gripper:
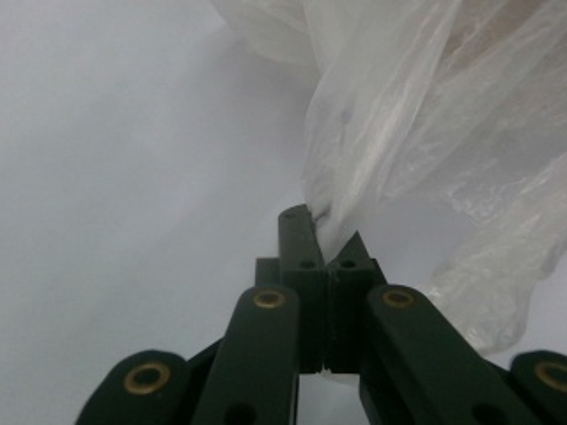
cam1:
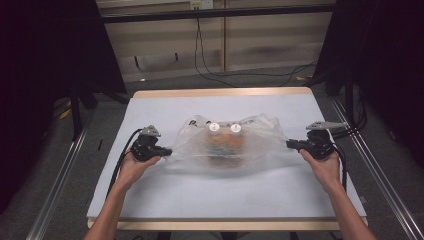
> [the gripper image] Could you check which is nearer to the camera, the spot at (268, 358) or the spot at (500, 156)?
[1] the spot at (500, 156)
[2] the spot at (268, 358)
2
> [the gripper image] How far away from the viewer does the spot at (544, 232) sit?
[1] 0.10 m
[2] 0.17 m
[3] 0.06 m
2
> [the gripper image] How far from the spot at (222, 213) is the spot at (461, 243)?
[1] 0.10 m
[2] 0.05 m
1
